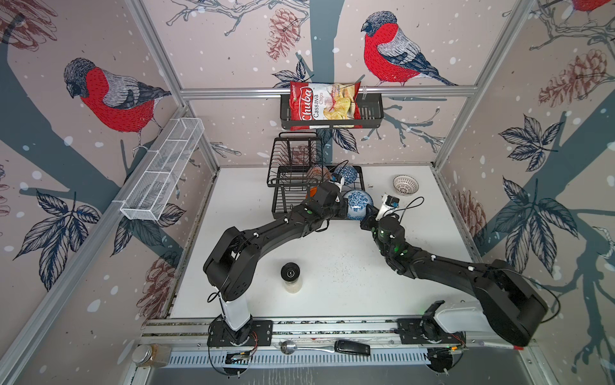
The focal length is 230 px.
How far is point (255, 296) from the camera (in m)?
0.832
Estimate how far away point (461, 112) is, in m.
1.044
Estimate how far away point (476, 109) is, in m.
1.006
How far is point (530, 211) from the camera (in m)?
0.734
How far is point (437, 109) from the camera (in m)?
1.059
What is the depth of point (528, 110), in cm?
73.3
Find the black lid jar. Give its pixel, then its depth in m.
(290, 271), 0.761 m
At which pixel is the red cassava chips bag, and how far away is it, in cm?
(338, 111), 90.6 cm
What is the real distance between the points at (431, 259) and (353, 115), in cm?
58.6
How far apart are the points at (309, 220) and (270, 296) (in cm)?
39.4
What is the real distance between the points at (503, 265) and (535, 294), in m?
0.069
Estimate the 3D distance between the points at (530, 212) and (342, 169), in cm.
70.6
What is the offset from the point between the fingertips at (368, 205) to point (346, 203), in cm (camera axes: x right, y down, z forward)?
-9.6, -1.4, -9.1
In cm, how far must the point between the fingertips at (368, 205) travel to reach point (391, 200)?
14.2
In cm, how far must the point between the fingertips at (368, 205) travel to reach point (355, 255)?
21.7
